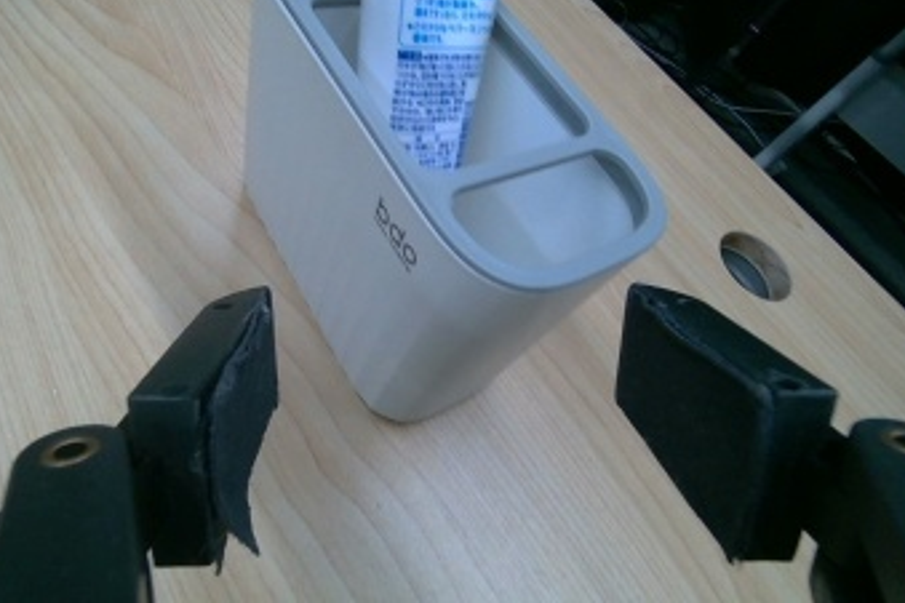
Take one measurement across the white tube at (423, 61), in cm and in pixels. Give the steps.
Physical size ≈ 4.0 cm
Endpoints: (360, 57), (482, 66)
Apparent size = sqrt((482 - 360)^2 + (66 - 57)^2) = 122 px
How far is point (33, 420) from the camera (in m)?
0.194
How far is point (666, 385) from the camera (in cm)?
8.6
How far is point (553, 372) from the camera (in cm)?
26.4
